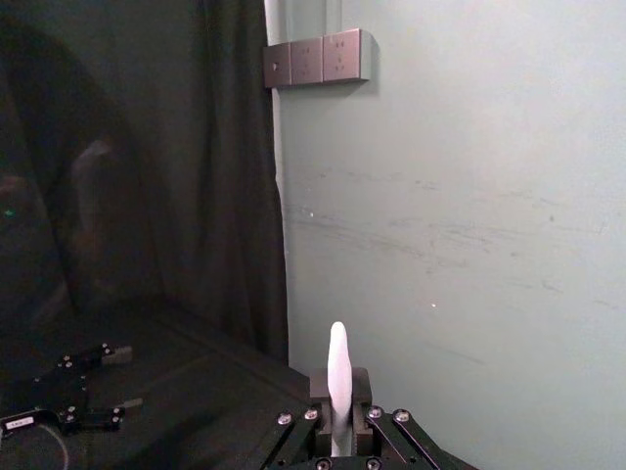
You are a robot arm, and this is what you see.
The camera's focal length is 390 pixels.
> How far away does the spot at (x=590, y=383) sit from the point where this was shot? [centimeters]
I'd estimate 62.9 cm.
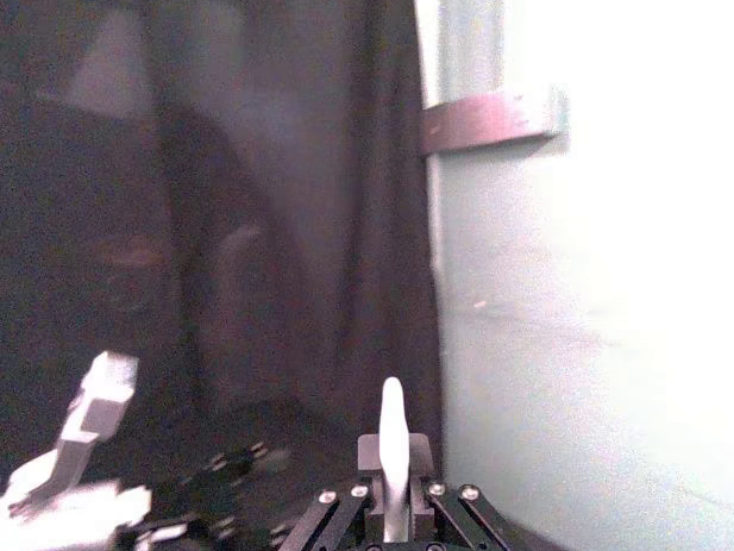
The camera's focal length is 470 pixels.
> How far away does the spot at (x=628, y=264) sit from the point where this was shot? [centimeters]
I'd estimate 69.9 cm.
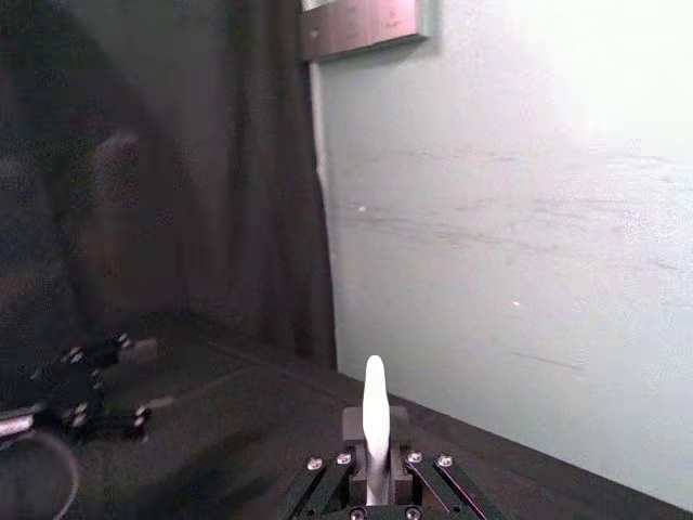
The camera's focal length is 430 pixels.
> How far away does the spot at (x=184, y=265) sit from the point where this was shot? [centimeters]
I'd estimate 85.4 cm.
